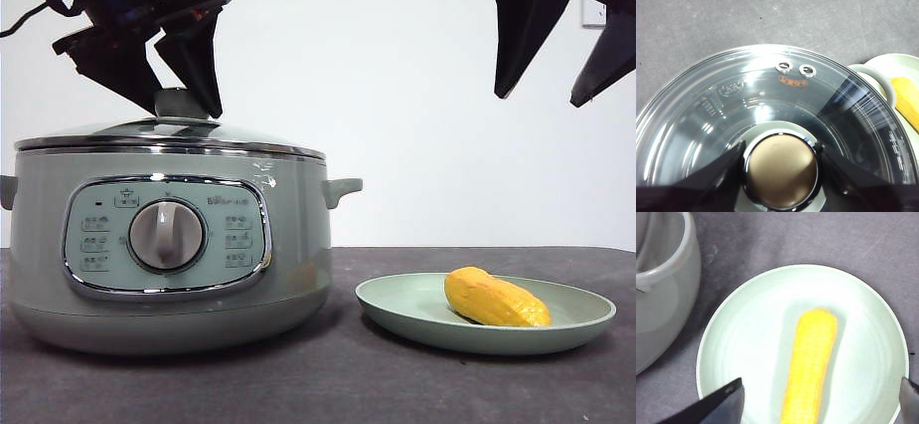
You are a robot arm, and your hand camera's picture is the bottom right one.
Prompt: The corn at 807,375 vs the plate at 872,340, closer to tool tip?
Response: The corn

